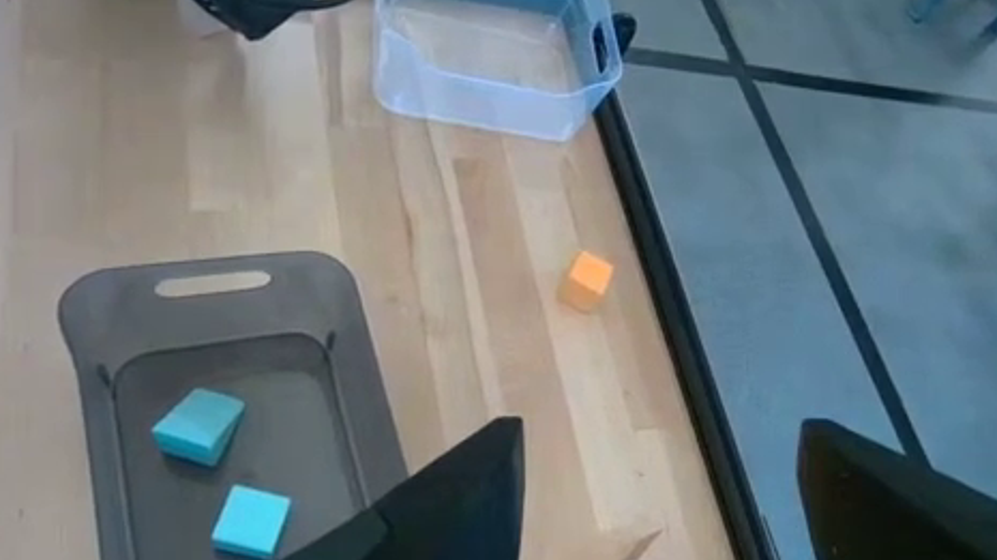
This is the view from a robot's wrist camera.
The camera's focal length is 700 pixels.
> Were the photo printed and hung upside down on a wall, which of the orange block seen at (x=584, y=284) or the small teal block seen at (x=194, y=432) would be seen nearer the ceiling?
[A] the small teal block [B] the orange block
A
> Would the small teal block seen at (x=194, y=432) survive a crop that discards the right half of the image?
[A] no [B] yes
B
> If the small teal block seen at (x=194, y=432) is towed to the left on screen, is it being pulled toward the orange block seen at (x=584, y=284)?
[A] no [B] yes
A
